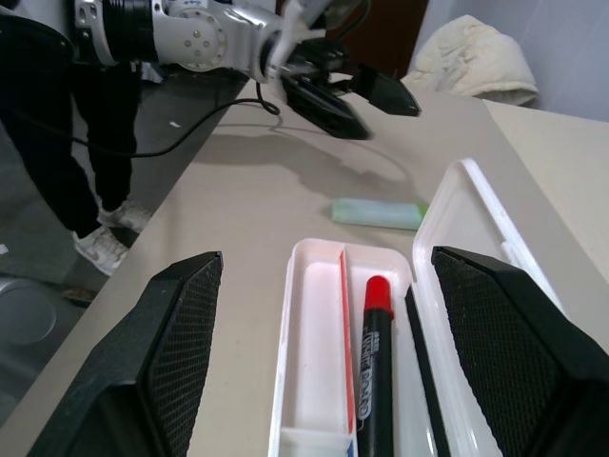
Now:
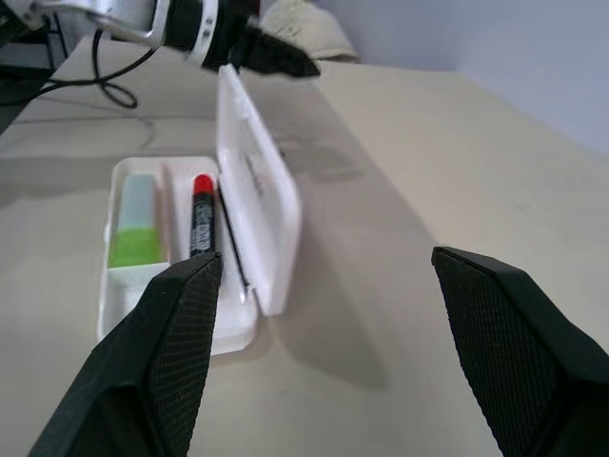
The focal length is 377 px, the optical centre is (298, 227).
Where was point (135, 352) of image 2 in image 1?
on the gripper
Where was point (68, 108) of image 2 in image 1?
[242, 149]
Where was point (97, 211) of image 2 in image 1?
[266, 306]
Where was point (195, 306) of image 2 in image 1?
on the gripper
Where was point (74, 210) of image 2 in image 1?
[242, 300]
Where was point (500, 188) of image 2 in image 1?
out of view
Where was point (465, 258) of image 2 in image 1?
on the gripper
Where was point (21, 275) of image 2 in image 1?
hidden
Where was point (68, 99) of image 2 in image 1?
[244, 138]
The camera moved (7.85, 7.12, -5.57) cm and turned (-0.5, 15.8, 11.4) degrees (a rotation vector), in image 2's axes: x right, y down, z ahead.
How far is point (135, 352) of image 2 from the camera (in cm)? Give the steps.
Match in image 1: it moves with the camera, so can't triangulate
Depth by eye: about 6.0 cm
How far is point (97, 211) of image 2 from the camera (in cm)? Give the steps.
Match in image 1: (266, 306)
Lens distortion: small
Corrected for the turn = (266, 306) rotated by (0.5, -15.8, -11.4) degrees = (174, 323)
Shift in y = 323 - 211 = 112 px
Pixels from centre = 323 - 227 = 96 px
Depth = (focal length * move down - pixels from centre * move ahead) / shift = (377 * 7.12 - 96 * (-5.57)) / 112 = (2684.24 - (-534.72)) / 112 = 3218.96 / 112 = 28.7 cm
